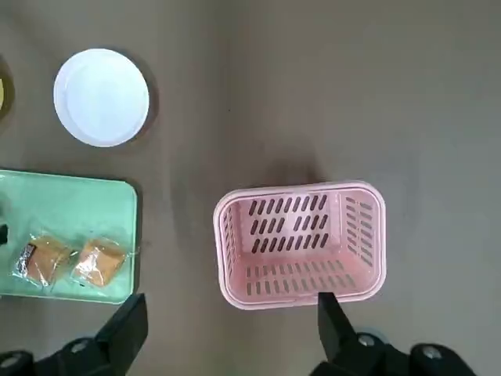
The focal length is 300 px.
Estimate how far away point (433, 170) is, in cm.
62.6
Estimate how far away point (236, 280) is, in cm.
54.8
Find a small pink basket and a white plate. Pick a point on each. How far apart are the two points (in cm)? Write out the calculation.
Small pink basket: at (291, 243), depth ≈ 64.5 cm
White plate: at (102, 95), depth ≈ 59.4 cm
Offset across the image ≈ 48.3 cm
Depth offset = 64.5 - 59.4 = 5.1 cm
Distance = sqrt(offset across the image^2 + depth offset^2) = sqrt(48.3^2 + 5.1^2) = 48.6 cm
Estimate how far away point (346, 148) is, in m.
0.618
